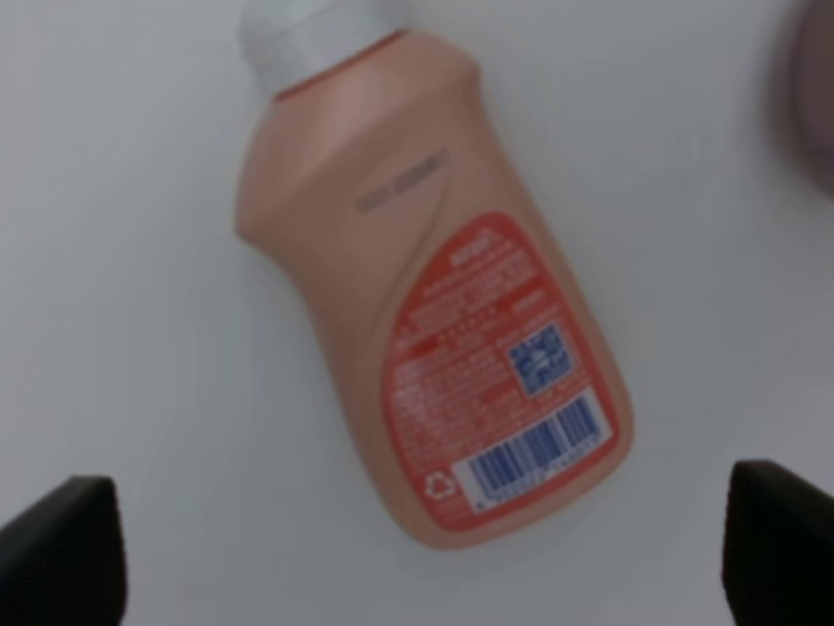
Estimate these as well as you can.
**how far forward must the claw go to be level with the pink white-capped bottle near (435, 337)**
About 36 mm.

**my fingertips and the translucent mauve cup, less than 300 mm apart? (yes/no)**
Yes.

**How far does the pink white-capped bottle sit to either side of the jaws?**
3 mm right.

